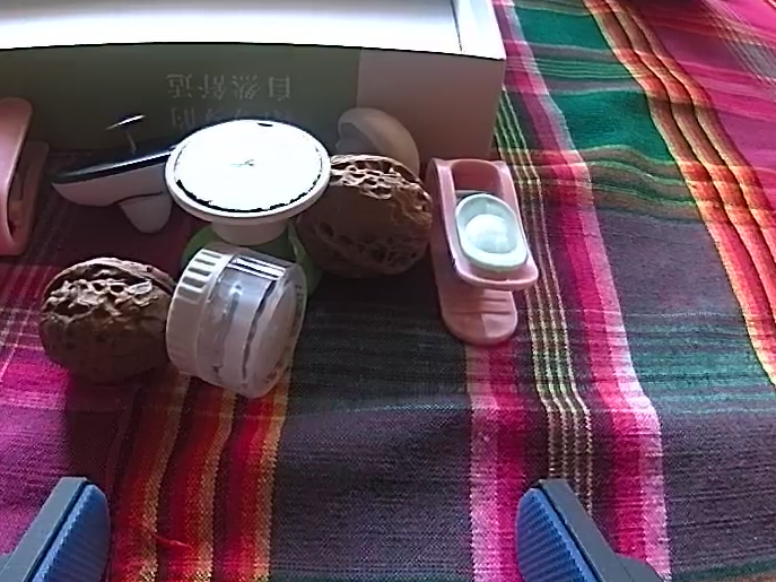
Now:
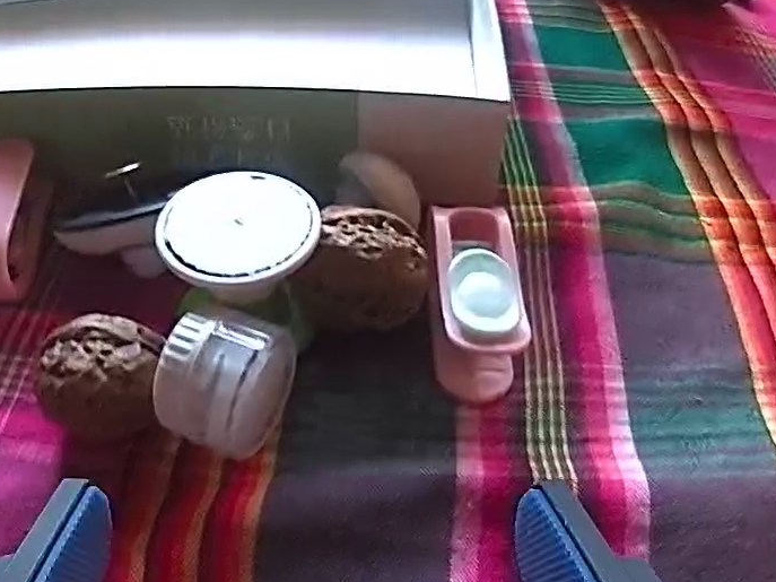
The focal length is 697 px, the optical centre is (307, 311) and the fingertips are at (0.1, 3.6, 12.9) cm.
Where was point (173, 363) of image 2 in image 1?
[188, 295]
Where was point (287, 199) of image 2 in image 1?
[296, 143]
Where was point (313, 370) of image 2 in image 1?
[321, 314]
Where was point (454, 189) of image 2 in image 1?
[452, 144]
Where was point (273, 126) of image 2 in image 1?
[274, 83]
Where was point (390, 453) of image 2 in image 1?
[401, 393]
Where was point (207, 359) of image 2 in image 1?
[222, 291]
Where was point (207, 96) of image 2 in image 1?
[209, 52]
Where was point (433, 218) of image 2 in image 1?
[435, 169]
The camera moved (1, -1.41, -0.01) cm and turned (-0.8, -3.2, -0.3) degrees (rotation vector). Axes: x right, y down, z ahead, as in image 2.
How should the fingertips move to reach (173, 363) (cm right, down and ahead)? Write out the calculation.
In image 1: (188, 295)
Lens distortion: small
With the camera's turn undone = (188, 295) rotated by (0.8, 3.2, 0.3) degrees = (228, 285)
Disparity in y = 285 - 363 = -78 px
Pixels from centre = 285 - 311 = -26 px
Depth = (focal length * move down - pixels from centre * move ahead) / disparity = (697 * (-1.41) - (-26) * (-0.01)) / (-78) = (-982.77 - 0.26) / (-78) = -983.03 / (-78) = 12.6 cm
Right of the camera = (x - centre x) * depth / focal length = (173 - 307) * 12.6 / 697 = -2.4 cm
Down from the camera = (y - centre y) * depth / focal length = (363 - 311) * 12.6 / 697 = 0.9 cm
Offset = (right, down, depth) - fingertips = (-2.4, 0.9, 12.6) - (0.1, 3.6, 12.9) = (-2.5, -2.7, -0.3) cm
Would closing now pinch that exact spot? no
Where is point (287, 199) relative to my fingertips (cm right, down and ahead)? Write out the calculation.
In image 1: (296, 143)
Lens distortion: small
With the camera's turn undone = (296, 143) rotated by (0.8, 3.2, 0.3) degrees = (336, 133)
Disparity in y = 133 - 199 = -66 px
Pixels from centre = 133 - 311 = -178 px
Depth = (focal length * move down - pixels from centre * move ahead) / disparity = (697 * (-1.41) - (-178) * (-0.01)) / (-66) = (-982.77 - 1.78) / (-66) = -984.55 / (-66) = 14.9 cm
Right of the camera = (x - centre x) * depth / focal length = (287 - 307) * 14.9 / 697 = -0.4 cm
Down from the camera = (y - centre y) * depth / focal length = (199 - 311) * 14.9 / 697 = -2.4 cm
Offset = (right, down, depth) - fingertips = (-0.4, -2.4, 14.9) - (0.1, 3.6, 12.9) = (-0.5, -6.0, 2.0) cm
Would closing now pinch that exact spot? no
